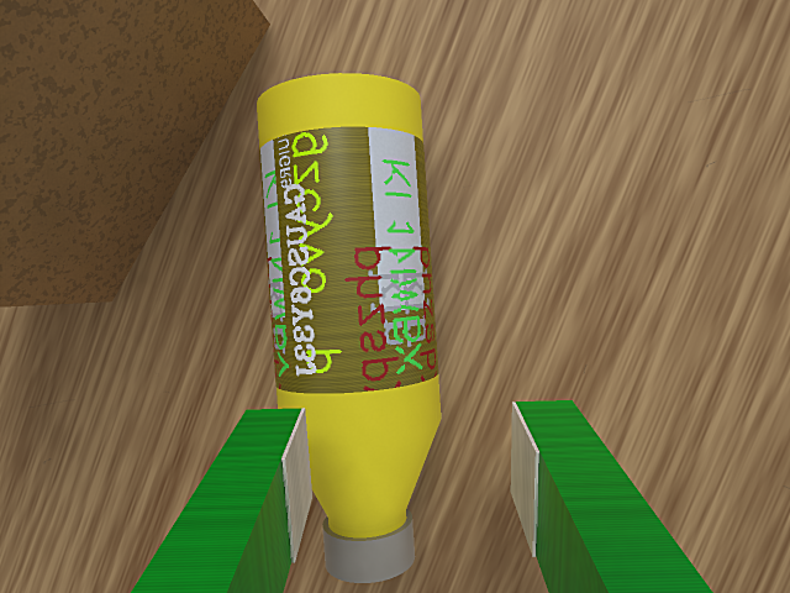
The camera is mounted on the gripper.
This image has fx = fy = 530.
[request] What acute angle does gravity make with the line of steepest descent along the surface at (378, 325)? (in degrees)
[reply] 63°
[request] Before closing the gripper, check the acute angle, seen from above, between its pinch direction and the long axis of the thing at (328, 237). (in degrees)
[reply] 88°
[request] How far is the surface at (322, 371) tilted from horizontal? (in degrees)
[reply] 11°
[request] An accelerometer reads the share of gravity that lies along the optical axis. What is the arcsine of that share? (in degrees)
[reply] 83°
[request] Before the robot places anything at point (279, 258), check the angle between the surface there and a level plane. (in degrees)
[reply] 41°
